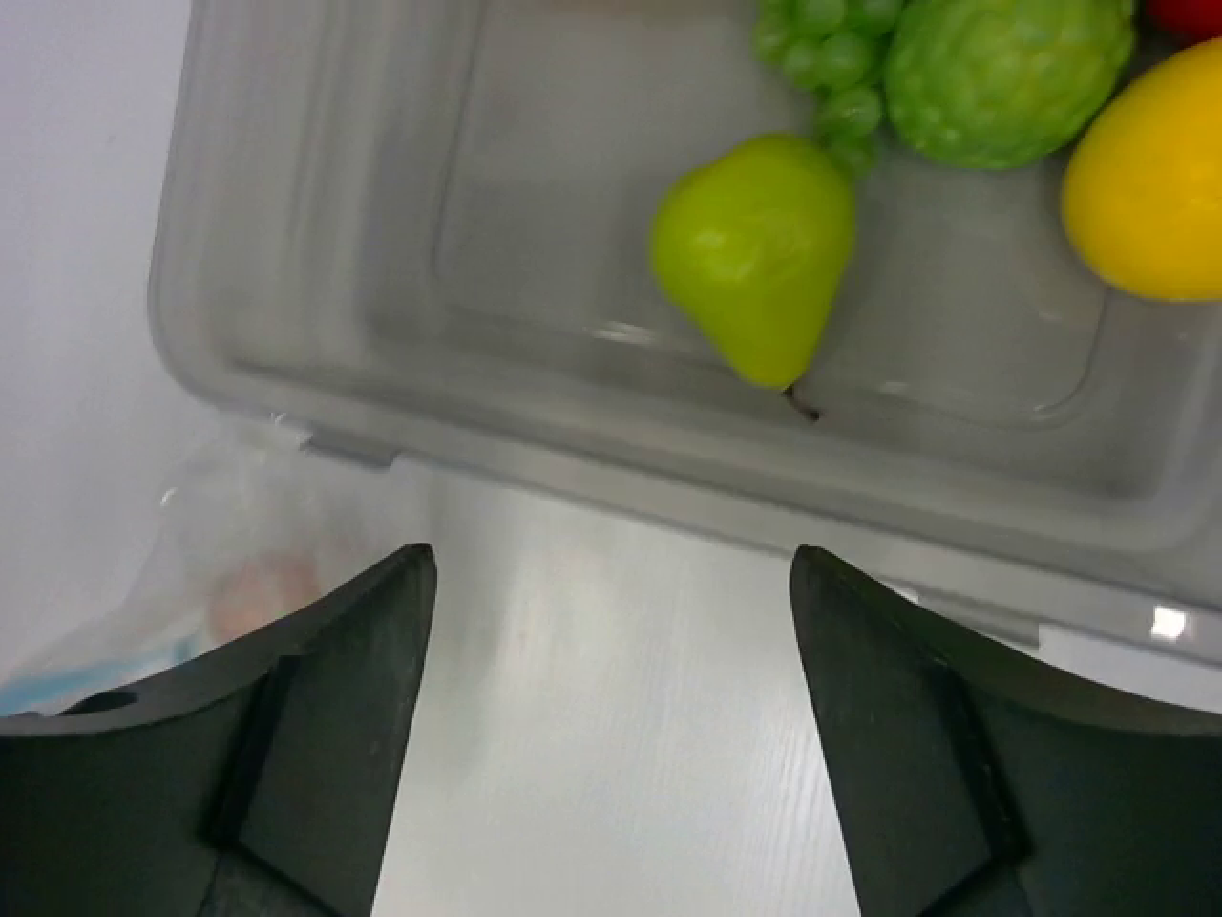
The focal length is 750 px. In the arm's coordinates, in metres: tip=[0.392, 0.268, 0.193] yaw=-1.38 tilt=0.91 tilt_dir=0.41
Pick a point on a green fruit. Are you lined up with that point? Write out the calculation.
Green fruit: at (995, 81)
Spot straight below the gripper: (691, 528)
Offset right in the picture ~ 0.095 m
Offset up in the picture ~ 0.140 m
Picture right, in the arm's axes = (cos(yaw), sin(yaw)) = (cos(-1.38), sin(-1.38)) = (0.190, -0.982)
Picture up, in the arm's axes = (-sin(yaw), cos(yaw)) = (0.982, 0.190)
Move = offset right * picture right + offset up * picture up = 0.095 * (0.190, -0.982) + 0.140 * (0.982, 0.190) = (0.156, -0.067) m
Goal = tip + move = (0.392, 0.268) + (0.156, -0.067) = (0.548, 0.201) m
Length of the move = sqrt(0.156**2 + (-0.067)**2) = 0.170 m
Lined up (within 0.02 m)? 0.170 >= 0.02, so no
